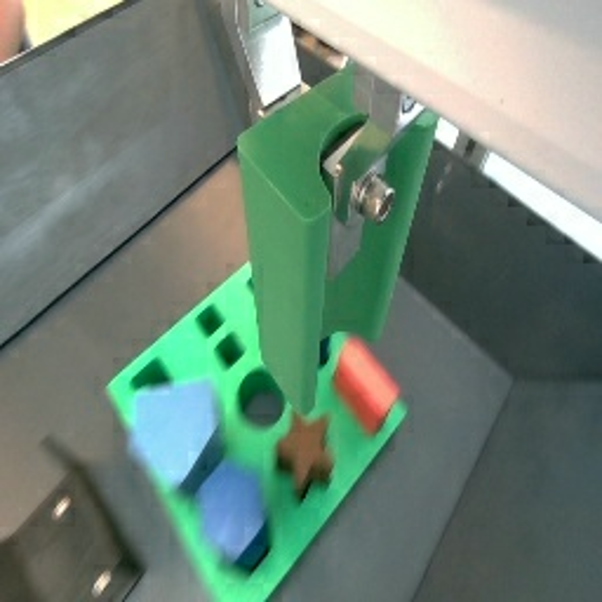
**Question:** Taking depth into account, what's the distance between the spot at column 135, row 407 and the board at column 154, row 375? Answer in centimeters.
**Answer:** 14.7 cm.

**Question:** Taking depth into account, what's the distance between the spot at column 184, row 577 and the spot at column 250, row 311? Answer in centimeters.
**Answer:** 21.9 cm.

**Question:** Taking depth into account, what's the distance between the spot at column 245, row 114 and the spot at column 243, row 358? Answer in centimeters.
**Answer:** 34.5 cm.

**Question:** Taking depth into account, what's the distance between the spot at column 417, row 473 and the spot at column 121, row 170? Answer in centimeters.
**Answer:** 49.5 cm.

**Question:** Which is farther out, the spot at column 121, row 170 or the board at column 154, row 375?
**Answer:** The spot at column 121, row 170.

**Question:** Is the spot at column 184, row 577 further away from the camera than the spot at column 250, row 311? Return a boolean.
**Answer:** False

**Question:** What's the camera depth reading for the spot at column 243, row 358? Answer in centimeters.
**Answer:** 41.1 cm.

